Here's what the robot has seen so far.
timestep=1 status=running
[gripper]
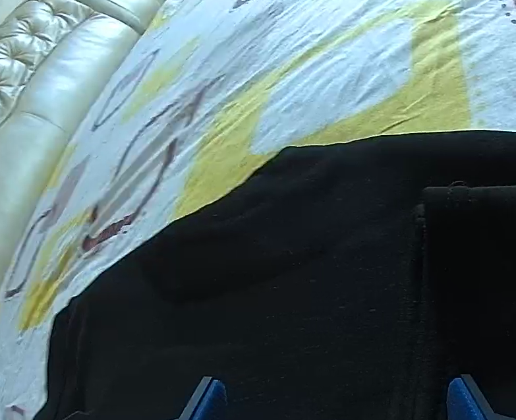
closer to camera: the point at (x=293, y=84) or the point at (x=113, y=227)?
the point at (x=293, y=84)
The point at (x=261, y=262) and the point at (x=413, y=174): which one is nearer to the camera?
the point at (x=413, y=174)
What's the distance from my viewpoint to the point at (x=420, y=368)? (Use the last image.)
12.4 centimetres
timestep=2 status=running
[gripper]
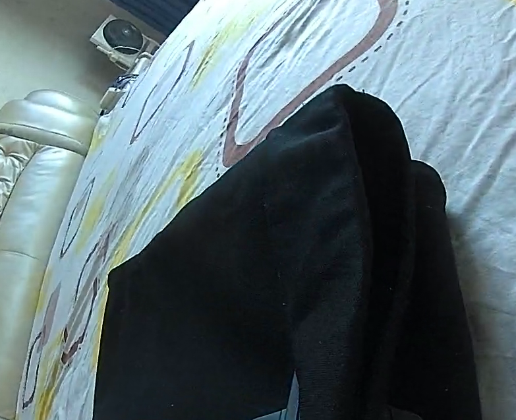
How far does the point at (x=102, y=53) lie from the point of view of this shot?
272.3 centimetres
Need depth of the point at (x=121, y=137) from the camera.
110.8 centimetres
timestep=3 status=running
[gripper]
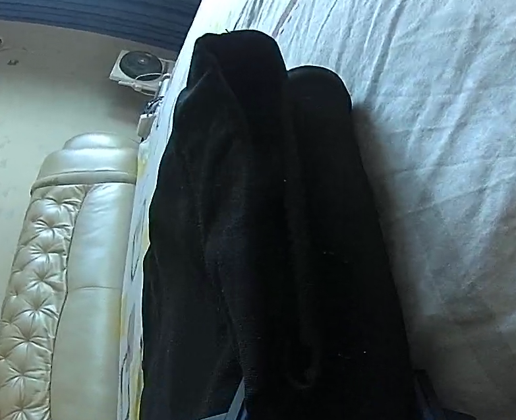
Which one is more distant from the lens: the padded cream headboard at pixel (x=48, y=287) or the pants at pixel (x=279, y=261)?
the padded cream headboard
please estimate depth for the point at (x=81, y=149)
206.6 centimetres
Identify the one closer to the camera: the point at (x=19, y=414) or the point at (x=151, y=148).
the point at (x=19, y=414)
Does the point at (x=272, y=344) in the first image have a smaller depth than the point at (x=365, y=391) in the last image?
no
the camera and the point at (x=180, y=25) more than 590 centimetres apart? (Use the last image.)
no
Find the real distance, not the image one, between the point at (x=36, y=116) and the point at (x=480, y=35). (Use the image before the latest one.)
206.6 centimetres
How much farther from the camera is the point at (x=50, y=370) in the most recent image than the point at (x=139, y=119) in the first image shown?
57.8 centimetres
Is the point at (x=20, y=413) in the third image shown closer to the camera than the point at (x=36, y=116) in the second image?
yes
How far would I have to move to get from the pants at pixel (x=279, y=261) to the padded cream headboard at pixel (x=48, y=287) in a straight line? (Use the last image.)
169.6 centimetres
